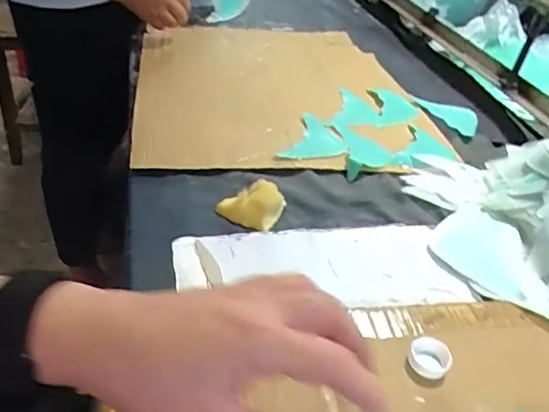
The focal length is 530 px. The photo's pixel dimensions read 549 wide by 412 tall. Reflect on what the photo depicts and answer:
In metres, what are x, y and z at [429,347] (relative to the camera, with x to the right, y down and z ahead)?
(0.127, 0.117, 0.442)

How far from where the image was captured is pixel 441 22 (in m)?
1.041

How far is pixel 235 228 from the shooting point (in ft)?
1.885

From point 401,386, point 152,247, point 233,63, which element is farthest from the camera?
point 233,63

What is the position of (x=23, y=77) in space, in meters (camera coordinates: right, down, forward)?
(-1.109, -0.568, 2.286)

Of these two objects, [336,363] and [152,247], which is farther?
[152,247]

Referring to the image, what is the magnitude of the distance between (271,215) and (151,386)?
1.174ft

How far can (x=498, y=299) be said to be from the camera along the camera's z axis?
51.2 cm

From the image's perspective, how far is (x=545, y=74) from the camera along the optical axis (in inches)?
36.09

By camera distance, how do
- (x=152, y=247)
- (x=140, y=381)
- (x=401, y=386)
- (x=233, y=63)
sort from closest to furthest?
1. (x=140, y=381)
2. (x=401, y=386)
3. (x=152, y=247)
4. (x=233, y=63)

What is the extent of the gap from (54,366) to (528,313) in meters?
0.421

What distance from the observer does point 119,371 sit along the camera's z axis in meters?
0.241

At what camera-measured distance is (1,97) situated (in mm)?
1994

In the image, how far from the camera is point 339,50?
3.339 feet

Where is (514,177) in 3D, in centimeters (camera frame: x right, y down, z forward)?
(28.0, -3.4, 63.1)

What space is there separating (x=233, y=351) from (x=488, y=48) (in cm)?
85.5

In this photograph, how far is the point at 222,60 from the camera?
917 millimetres

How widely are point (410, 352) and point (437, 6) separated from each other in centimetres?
83.1

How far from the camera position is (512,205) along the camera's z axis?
0.611 metres

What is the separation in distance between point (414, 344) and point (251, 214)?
225 mm

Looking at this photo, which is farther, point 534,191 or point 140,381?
point 534,191

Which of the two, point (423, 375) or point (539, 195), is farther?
point (539, 195)

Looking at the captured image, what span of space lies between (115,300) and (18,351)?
0.161 feet
